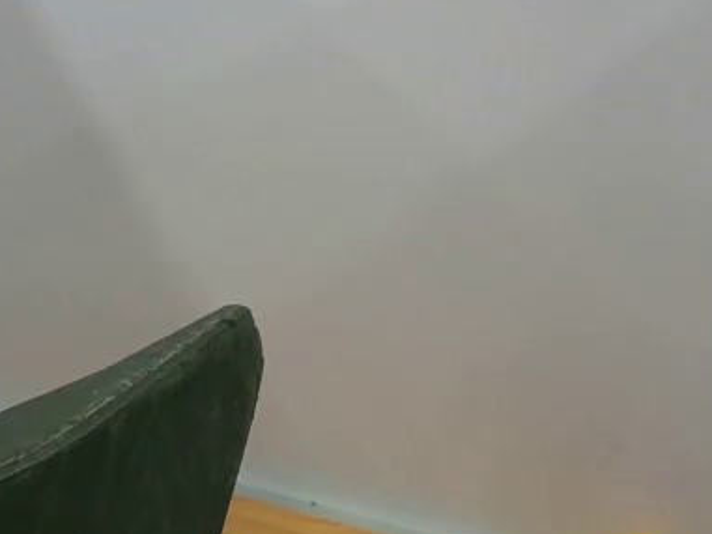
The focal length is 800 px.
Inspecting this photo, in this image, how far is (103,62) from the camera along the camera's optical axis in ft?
2.765

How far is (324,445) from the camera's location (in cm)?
92.3

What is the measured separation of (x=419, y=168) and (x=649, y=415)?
330 mm

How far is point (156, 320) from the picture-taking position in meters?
0.947

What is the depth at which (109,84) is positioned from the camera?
85.1cm

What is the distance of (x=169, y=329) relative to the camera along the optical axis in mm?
942

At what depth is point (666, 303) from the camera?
2.332 feet

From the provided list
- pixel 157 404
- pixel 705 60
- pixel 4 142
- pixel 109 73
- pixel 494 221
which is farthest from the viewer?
pixel 4 142

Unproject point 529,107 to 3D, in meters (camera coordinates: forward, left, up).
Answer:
(0.693, -0.155, 0.142)

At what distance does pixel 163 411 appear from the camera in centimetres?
11.0

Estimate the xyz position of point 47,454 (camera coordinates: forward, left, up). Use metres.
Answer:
(0.087, 0.030, -0.018)

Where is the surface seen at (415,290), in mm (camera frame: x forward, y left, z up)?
(805, -62, -23)

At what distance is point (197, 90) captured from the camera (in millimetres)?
814

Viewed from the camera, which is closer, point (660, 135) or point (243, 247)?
point (660, 135)

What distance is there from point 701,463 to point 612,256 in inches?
9.27

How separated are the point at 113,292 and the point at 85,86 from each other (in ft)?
0.750

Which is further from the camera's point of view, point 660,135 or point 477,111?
point 477,111

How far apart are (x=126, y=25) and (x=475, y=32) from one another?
1.150ft

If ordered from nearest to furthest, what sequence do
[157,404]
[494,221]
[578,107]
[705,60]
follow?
[157,404] → [705,60] → [578,107] → [494,221]

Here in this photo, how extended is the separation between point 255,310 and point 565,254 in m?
0.342

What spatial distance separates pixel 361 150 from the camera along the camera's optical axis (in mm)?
771

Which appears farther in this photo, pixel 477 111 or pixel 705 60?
pixel 477 111

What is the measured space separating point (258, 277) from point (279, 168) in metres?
0.125
